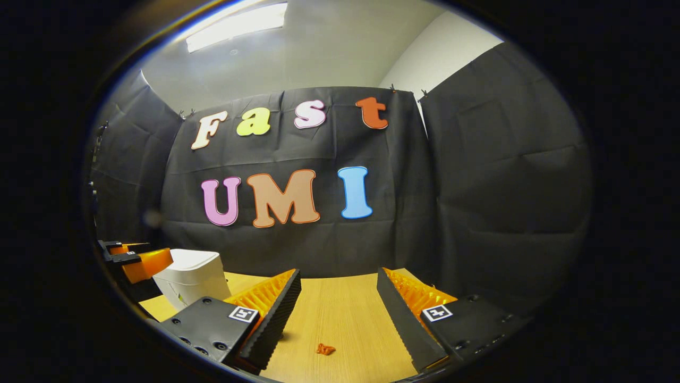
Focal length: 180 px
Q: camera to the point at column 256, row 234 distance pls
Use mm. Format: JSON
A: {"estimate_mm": 851}
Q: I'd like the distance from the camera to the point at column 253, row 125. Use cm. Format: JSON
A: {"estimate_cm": 89.4}
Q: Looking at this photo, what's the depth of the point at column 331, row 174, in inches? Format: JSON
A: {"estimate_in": 34.7}
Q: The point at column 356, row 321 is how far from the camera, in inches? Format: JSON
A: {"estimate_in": 17.6}
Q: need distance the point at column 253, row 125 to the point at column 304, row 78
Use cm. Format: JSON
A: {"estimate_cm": 152.1}
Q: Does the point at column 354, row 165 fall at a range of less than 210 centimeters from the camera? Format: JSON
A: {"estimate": true}
